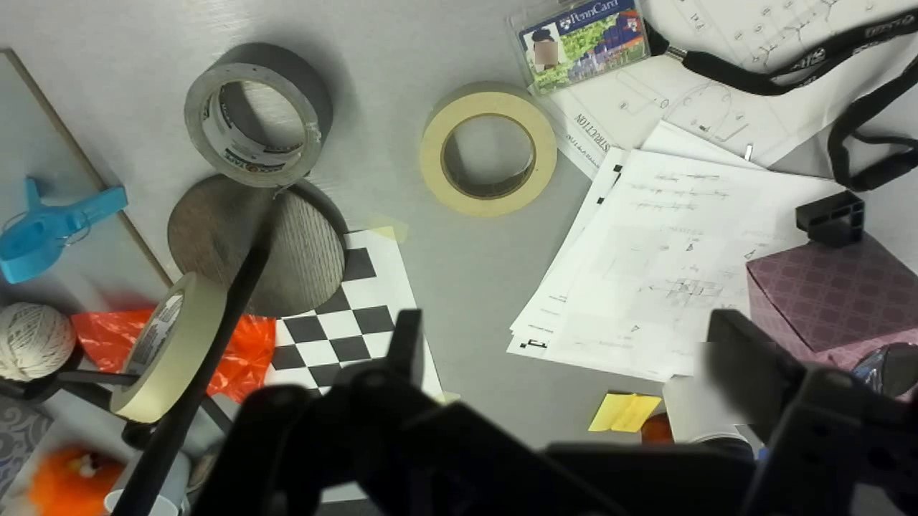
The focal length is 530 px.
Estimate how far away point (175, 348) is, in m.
0.352
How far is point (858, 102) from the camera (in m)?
0.443
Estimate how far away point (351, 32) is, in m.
0.409
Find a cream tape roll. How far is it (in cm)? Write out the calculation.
Pixel: (173, 342)
Endpoints: (132, 419), (208, 279)
Size in pixels = √((208 - 132)² + (419 - 279)²) = 159 px
Actual size ≈ 10.9 cm
Distance = focal length × actual size / size in pixels = 530 × 10.9 / 159 = 36.3 cm
